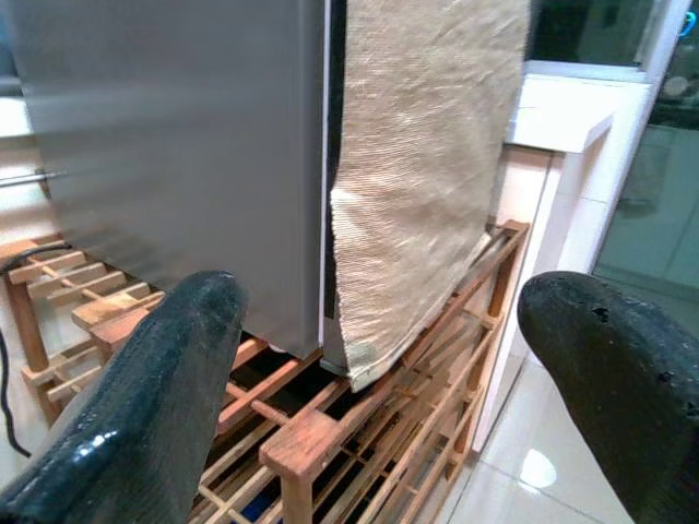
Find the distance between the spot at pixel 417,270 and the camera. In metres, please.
0.382
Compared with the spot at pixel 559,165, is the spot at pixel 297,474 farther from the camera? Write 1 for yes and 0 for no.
0
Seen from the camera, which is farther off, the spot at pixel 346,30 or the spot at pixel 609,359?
spot at pixel 346,30
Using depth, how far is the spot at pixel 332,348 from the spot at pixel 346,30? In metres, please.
0.233
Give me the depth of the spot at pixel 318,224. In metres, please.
0.312
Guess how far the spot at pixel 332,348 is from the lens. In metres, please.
0.363
